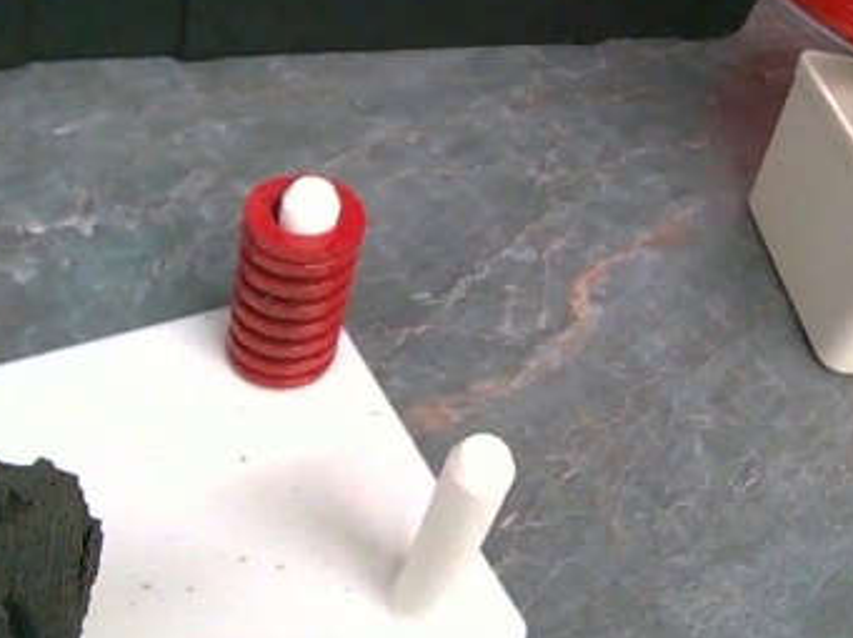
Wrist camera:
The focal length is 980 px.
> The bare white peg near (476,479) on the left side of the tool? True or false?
True.
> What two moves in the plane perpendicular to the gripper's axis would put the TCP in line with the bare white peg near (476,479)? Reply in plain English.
Shift 1.8 cm to the left and 5.9 cm down.
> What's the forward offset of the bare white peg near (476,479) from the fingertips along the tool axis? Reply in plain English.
Estimated 8.1 cm.
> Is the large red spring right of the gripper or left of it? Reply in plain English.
Easy: left.
